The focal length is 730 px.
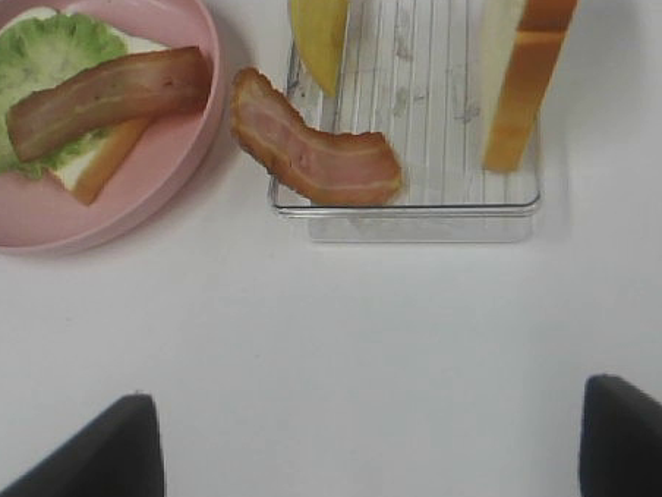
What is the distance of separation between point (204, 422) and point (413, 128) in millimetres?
199

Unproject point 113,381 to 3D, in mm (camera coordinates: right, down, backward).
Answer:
(-115, 71, -396)

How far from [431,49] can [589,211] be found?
0.141m

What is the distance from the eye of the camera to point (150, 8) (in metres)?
0.490

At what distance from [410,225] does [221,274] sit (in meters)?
0.111

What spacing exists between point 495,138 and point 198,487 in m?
0.225

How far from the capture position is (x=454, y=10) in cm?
44.9

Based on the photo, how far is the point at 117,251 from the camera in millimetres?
430

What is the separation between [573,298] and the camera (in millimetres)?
358

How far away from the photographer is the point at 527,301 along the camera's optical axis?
363 mm

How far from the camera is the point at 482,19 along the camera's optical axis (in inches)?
16.83

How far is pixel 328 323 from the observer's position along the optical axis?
0.382 metres

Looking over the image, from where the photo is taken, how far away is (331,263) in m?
0.397

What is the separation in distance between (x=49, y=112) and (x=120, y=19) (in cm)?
9.4

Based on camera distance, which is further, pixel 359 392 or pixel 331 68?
pixel 331 68

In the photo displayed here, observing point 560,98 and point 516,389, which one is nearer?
point 516,389

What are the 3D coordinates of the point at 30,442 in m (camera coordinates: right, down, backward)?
(-0.157, 0.101, -0.393)

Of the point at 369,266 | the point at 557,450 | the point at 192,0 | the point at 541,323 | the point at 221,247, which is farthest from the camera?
the point at 192,0

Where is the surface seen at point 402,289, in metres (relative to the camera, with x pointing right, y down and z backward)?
(0.037, 0.021, -0.381)

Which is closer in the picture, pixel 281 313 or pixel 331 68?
pixel 281 313

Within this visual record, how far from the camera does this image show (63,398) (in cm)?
39.9

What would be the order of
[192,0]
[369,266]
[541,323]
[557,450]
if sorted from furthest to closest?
1. [192,0]
2. [369,266]
3. [541,323]
4. [557,450]

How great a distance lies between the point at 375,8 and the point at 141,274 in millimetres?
220
